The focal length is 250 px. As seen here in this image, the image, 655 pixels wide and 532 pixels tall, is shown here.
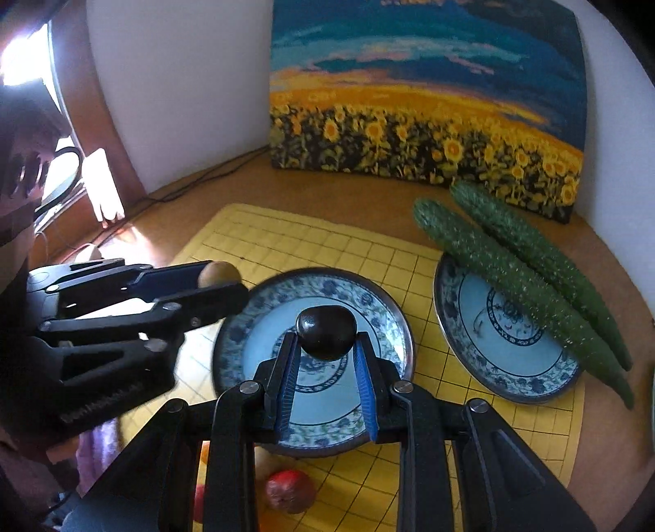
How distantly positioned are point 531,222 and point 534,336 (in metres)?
0.19

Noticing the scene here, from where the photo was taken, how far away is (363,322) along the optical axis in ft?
0.63

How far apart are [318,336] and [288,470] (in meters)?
0.09

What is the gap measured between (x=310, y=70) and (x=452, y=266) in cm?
32.3

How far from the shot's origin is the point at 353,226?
27.1 centimetres

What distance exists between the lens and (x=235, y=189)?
356mm

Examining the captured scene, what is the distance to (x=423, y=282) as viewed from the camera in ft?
0.70

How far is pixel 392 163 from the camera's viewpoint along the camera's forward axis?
31.6cm

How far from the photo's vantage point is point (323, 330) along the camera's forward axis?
0.367 ft

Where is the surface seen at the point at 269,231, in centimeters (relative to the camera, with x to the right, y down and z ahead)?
(-6.6, -4.9, 27.6)

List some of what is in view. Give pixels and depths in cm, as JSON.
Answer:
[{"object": "red fruit", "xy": [290, 490], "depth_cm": 10.1}]

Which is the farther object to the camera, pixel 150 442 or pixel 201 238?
pixel 201 238

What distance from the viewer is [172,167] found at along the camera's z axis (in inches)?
15.98

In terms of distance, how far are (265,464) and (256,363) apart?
78 mm

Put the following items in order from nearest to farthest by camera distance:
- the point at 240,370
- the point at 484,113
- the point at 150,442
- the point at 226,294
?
the point at 150,442, the point at 226,294, the point at 240,370, the point at 484,113

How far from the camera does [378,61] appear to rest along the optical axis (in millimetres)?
241

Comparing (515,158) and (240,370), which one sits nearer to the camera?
(240,370)

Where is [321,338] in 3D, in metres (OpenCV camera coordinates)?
(-0.003, 0.028, 0.111)
